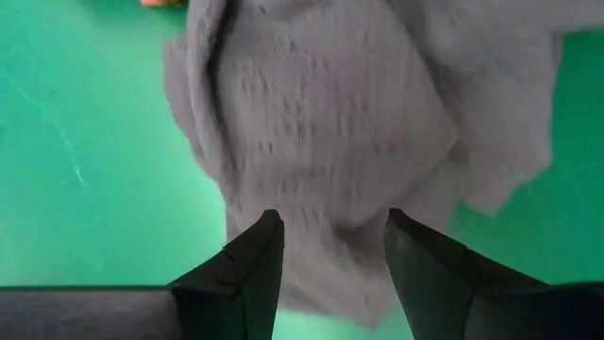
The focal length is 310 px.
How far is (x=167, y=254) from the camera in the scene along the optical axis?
19.8 centimetres

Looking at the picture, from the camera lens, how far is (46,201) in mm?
200

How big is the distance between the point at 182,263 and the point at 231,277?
156mm

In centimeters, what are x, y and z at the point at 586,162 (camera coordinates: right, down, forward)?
(17.8, -0.6, 19.1)

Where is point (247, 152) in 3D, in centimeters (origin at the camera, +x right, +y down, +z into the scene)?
(-2.9, -1.0, 15.7)

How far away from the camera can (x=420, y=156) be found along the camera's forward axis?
150 millimetres

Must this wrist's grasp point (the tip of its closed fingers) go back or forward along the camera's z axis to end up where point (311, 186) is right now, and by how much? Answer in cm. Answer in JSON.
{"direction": "forward", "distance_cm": 4.4}

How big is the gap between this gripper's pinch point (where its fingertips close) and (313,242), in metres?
0.052

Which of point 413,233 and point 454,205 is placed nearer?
point 413,233

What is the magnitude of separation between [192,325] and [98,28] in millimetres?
231

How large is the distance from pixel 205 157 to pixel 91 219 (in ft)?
0.337

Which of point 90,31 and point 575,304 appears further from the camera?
point 90,31

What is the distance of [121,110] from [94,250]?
0.308ft

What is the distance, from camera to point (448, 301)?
66 millimetres

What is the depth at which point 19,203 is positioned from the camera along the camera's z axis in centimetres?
20.0

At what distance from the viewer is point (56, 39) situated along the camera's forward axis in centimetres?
20.0

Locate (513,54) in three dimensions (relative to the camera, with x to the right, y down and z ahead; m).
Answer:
(0.103, -0.058, 0.149)

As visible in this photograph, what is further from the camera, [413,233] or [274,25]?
[274,25]

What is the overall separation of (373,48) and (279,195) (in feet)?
0.273

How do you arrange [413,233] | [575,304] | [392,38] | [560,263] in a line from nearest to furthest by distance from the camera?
[575,304]
[413,233]
[392,38]
[560,263]

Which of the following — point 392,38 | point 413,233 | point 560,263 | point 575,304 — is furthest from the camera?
point 560,263

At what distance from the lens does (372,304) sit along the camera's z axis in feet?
0.596

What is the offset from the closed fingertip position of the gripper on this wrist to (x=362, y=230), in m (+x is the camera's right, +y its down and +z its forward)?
(0.020, 0.011, 0.049)

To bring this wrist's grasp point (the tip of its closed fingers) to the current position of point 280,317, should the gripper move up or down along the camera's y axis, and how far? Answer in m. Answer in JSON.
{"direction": "down", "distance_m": 0.074}

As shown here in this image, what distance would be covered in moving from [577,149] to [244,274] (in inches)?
8.96

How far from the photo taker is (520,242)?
0.192 metres

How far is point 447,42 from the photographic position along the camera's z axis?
0.144 metres
